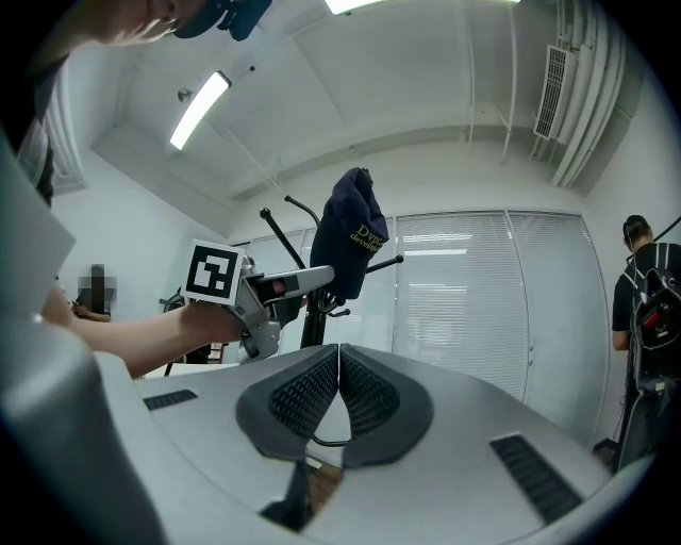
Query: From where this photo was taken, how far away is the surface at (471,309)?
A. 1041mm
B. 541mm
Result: A
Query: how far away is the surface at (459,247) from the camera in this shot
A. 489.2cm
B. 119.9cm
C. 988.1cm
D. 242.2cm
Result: B
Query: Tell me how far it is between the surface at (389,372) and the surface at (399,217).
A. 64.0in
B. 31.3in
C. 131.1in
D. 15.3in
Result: A
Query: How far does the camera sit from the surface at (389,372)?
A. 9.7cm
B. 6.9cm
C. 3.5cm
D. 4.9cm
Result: B
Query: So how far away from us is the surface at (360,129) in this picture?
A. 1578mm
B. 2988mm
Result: A
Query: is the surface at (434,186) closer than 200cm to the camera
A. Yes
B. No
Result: A
